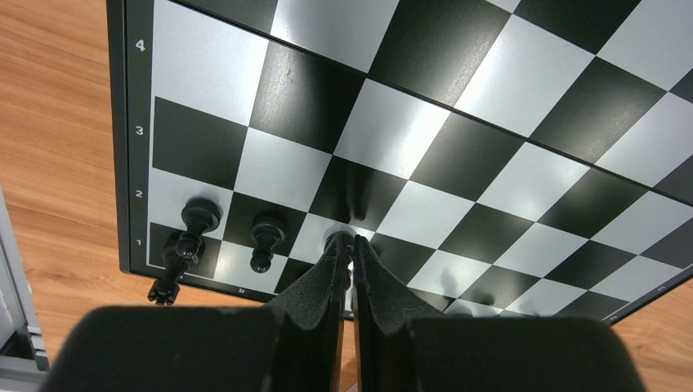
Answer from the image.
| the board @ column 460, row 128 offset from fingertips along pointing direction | 0.018 metres |
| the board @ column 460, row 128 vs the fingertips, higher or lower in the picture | Higher |
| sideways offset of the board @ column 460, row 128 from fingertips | Right by 0.039 metres |
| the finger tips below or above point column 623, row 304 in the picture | Above |
